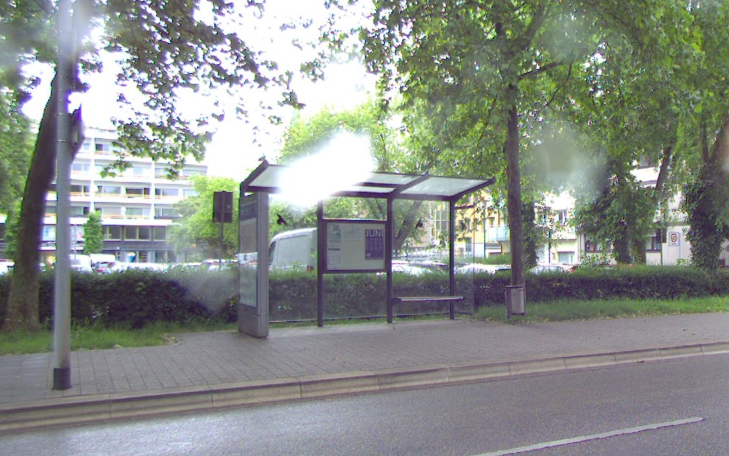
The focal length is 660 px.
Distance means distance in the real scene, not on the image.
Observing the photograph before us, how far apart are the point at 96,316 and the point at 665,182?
2320 cm

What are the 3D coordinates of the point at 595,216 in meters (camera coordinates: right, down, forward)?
(9.38, -0.43, 25.87)

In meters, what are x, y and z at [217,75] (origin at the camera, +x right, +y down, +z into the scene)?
(-2.52, -2.56, 12.00)

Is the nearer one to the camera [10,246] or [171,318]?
[10,246]

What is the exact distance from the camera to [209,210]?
48.5 feet

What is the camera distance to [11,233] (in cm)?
1169

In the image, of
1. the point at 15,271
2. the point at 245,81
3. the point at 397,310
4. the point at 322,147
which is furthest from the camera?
the point at 322,147

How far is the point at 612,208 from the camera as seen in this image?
80.1ft

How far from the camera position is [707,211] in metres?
20.2

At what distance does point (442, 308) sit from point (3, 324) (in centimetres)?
918

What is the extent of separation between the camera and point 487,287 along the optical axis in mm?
17055

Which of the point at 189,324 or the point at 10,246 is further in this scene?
the point at 189,324

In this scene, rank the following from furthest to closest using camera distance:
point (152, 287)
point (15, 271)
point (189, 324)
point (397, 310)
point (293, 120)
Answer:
point (293, 120), point (397, 310), point (152, 287), point (189, 324), point (15, 271)

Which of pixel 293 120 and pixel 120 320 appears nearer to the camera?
pixel 120 320

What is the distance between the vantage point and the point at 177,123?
1609 cm

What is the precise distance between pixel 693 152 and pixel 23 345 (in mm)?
21630

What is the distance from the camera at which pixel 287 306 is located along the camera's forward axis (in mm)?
14963

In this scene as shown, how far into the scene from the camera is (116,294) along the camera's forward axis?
532 inches

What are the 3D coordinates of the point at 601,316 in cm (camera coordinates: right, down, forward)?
(499, 178, 1340)

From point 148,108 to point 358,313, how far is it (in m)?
6.75

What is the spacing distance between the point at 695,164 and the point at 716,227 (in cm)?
216

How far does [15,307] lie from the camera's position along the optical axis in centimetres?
1152

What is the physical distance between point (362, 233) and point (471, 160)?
4594mm
